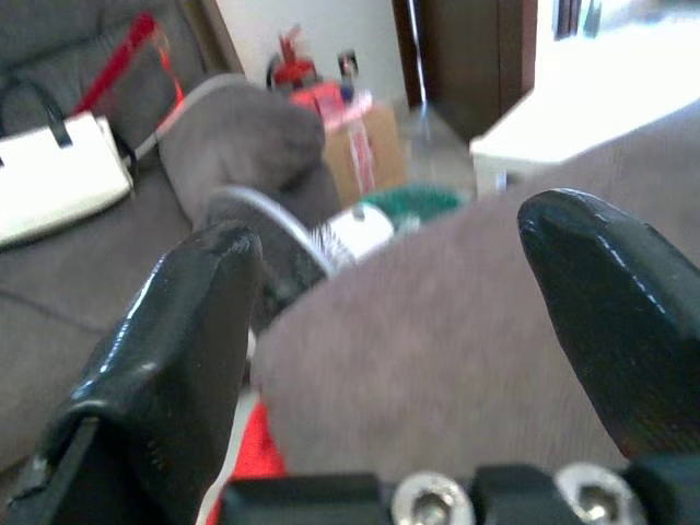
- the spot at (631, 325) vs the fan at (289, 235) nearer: spot at (631, 325)
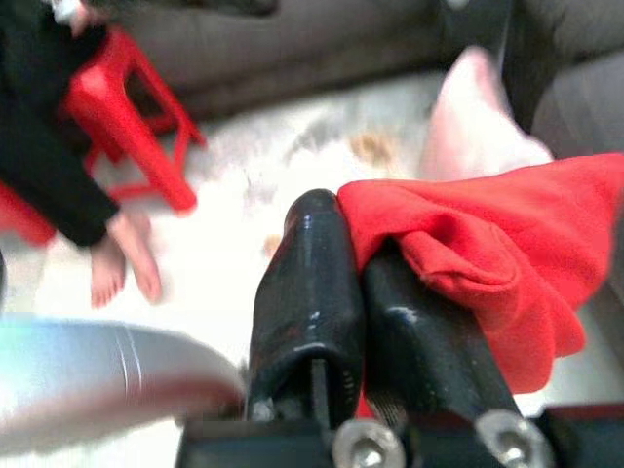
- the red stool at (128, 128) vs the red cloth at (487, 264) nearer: red cloth
